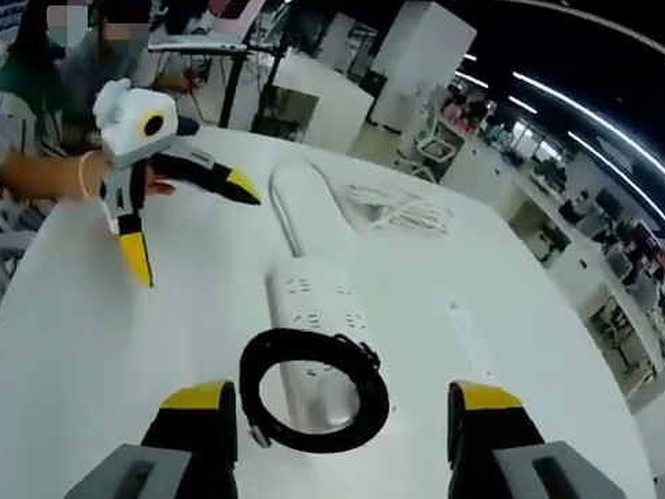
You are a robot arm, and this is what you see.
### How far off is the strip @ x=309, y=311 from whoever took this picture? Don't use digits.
twenty-eight centimetres

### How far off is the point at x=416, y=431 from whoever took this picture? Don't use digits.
twenty-four centimetres

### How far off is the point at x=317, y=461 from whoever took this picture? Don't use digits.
nineteen centimetres

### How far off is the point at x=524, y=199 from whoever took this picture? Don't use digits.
two hundred thirty-one centimetres

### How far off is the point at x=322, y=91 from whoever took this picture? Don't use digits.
one hundred eighty-nine centimetres

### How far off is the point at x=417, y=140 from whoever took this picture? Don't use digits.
three hundred ten centimetres

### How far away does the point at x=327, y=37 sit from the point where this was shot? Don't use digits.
four hundred thirty-seven centimetres

